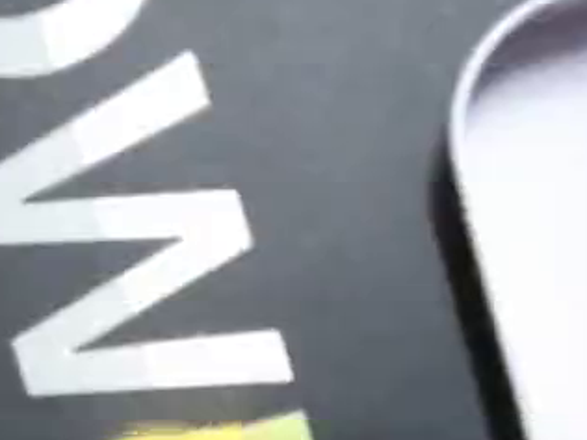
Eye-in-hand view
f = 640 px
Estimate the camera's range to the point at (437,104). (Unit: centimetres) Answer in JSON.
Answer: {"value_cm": 10.3}
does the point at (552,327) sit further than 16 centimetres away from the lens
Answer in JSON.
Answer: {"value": false}
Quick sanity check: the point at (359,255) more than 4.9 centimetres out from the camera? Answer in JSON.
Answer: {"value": true}
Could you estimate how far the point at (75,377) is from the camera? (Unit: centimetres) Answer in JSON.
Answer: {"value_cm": 10.2}
